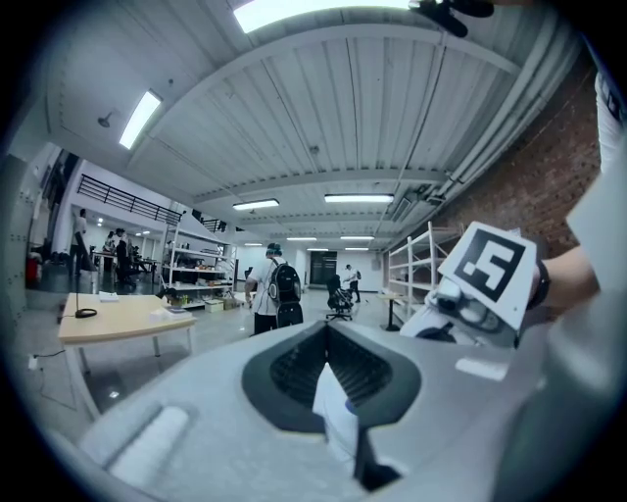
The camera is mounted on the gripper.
I want to know how far the surface at (x=239, y=134) is from the camera.

Depth: 1.43 metres.

Distance from camera: which is greater, the surface at (x=326, y=174) or the surface at (x=343, y=153)?

The farther one is the surface at (x=326, y=174).

Tell me how far into the scene the surface at (x=381, y=261) sits, measured from the camera.

Estimated at 4.54 metres.

What's the 3D distance the surface at (x=308, y=230) to the surface at (x=288, y=168)?

I get 2.40 metres.

How long would a straight line from the surface at (x=239, y=134) to the surface at (x=343, y=153) be?

My estimate is 1.37 metres.

What is the distance between the camera and the surface at (x=288, y=168)?

The camera is 2.13 metres from the surface at (x=288, y=168).

What depth would a depth sensor at the camera report for the surface at (x=325, y=221)?

3.87 metres or so.

is the surface at (x=308, y=230) closer than 2 metres to the camera
Return a boolean.

false

